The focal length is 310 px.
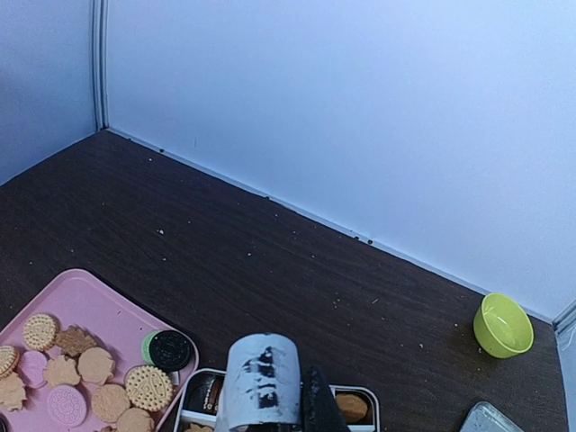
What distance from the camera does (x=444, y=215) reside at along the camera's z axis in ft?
1.54

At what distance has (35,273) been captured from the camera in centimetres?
31.0

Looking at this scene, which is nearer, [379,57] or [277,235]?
[379,57]

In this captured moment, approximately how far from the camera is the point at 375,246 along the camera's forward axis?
0.54m

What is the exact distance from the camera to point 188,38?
470 mm

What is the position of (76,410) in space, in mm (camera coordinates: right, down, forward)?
(-211, 192, 201)

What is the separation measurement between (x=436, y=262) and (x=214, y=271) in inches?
15.45

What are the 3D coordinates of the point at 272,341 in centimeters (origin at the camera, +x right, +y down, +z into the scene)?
(-0.6, 3.7, 8.3)

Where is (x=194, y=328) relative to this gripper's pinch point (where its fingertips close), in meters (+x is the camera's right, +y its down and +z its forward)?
(-0.116, 0.080, 0.237)

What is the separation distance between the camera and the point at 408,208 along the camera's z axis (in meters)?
0.49

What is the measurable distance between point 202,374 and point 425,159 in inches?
16.34

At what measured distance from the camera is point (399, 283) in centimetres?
46.0

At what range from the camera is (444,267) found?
0.52m

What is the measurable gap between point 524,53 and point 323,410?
1.552ft

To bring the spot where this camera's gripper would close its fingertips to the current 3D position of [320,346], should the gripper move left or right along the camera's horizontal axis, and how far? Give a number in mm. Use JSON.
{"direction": "right", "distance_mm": 33}

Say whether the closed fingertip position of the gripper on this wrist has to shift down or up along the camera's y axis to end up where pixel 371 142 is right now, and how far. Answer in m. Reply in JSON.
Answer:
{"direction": "up", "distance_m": 0.165}

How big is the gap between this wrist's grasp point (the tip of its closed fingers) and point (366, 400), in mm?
220

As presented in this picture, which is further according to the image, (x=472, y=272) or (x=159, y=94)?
(x=159, y=94)

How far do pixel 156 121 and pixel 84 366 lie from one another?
1.695ft

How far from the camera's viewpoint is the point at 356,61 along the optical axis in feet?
1.32

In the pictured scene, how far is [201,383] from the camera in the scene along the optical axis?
0.786 ft

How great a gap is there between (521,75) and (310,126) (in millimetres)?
341

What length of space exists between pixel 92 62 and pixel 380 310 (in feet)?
2.58

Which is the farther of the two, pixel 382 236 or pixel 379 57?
pixel 382 236

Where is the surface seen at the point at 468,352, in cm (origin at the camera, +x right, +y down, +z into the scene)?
(26.4, 20.8, 37.4)

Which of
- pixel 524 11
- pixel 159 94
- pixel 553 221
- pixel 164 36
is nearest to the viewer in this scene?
pixel 524 11

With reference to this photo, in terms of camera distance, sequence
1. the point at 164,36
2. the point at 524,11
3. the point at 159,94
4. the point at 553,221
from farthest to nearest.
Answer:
the point at 159,94, the point at 164,36, the point at 553,221, the point at 524,11
